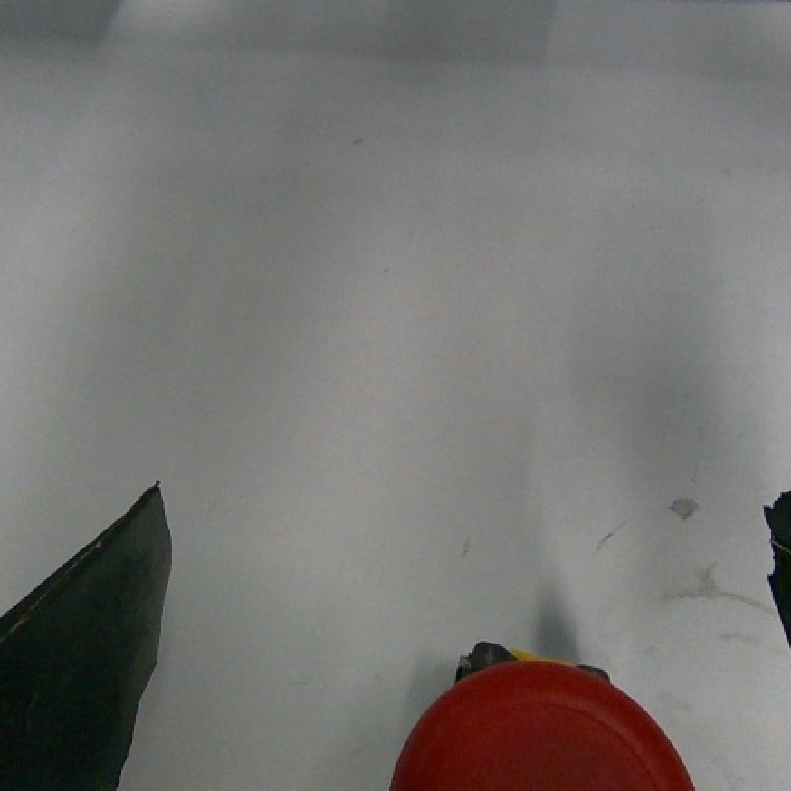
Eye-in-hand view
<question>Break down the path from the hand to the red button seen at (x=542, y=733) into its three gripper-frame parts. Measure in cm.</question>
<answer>Right: 0.8cm, down: 1.1cm, back: 2.2cm.</answer>
